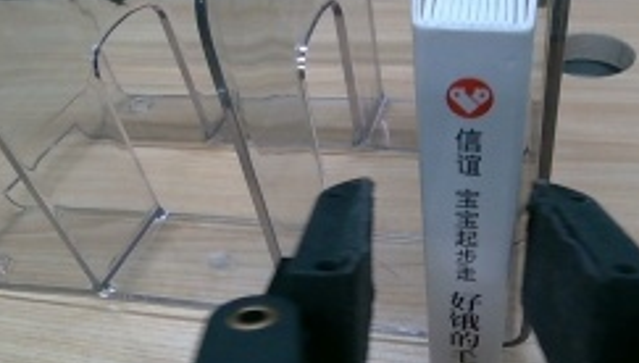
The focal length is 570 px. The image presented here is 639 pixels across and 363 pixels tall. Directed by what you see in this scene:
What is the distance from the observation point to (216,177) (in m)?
0.28

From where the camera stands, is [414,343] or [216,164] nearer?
[414,343]

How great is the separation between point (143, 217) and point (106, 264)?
28 millimetres

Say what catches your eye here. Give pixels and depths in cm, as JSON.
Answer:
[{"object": "white book", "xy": [477, 238], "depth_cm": 8.6}]

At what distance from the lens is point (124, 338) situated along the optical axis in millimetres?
220

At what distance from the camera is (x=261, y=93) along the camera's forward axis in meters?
0.17

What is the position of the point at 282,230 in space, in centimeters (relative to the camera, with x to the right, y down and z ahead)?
(-1.1, 1.6, 18.3)

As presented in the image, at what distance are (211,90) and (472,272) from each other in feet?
0.73

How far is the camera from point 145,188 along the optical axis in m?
0.25

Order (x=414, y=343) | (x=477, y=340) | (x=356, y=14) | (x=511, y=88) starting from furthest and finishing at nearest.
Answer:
(x=356, y=14) > (x=414, y=343) > (x=477, y=340) > (x=511, y=88)

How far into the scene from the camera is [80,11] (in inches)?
8.50

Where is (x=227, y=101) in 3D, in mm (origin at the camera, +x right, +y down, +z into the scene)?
(-22, -20, 150)

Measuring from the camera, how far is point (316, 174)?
0.697 ft

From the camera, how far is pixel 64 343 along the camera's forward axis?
225mm

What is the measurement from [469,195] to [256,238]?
168 millimetres

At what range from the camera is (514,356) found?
6.99 inches

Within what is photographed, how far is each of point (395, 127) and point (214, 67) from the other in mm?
154

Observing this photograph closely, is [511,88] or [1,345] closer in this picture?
[511,88]
